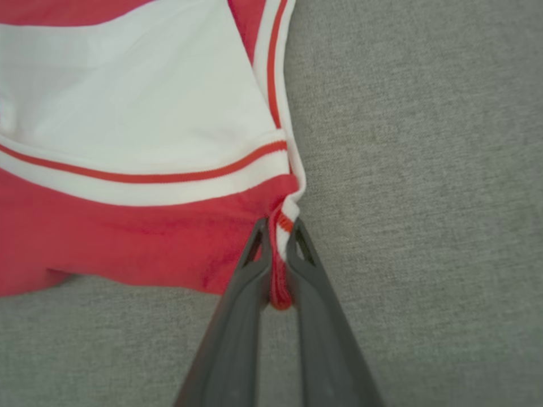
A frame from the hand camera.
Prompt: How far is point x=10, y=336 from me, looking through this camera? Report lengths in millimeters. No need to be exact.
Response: 126 millimetres

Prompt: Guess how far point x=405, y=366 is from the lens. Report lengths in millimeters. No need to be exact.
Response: 102 millimetres

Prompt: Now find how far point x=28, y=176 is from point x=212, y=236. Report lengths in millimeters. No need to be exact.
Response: 99 millimetres

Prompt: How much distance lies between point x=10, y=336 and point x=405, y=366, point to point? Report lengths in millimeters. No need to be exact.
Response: 176 millimetres

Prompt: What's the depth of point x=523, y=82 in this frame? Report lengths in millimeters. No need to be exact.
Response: 119 millimetres

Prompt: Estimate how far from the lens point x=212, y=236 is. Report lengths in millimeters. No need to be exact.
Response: 117 millimetres

